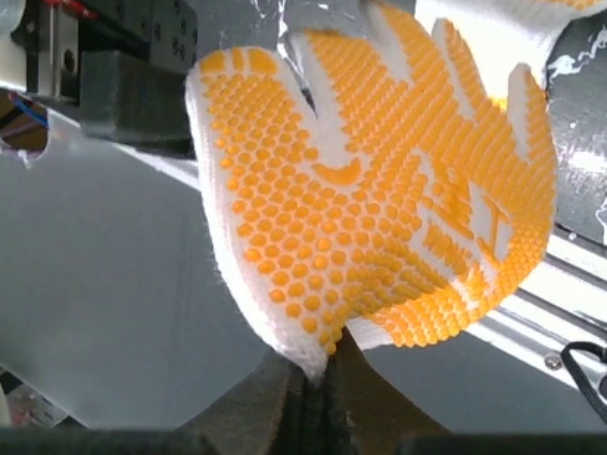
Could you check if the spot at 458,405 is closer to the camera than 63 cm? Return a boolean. True
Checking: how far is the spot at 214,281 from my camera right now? Estimated at 47.9 cm.
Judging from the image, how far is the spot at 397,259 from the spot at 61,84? Just about 10.0 cm.
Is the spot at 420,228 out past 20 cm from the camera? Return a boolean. False
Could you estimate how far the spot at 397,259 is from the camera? I'd estimate 13.0 cm.
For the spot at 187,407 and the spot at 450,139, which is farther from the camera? The spot at 187,407.
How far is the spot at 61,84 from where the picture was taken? Roughly 15.6 cm from the viewpoint.
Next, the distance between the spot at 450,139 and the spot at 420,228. Looks like 3.5 cm.
